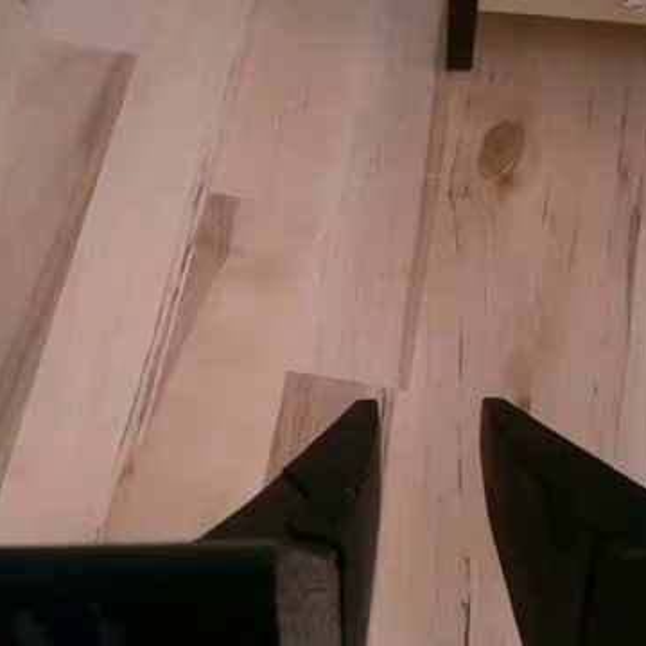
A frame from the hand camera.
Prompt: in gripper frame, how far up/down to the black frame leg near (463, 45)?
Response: 8.0 cm up

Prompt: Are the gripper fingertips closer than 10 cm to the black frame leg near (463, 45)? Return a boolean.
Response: false

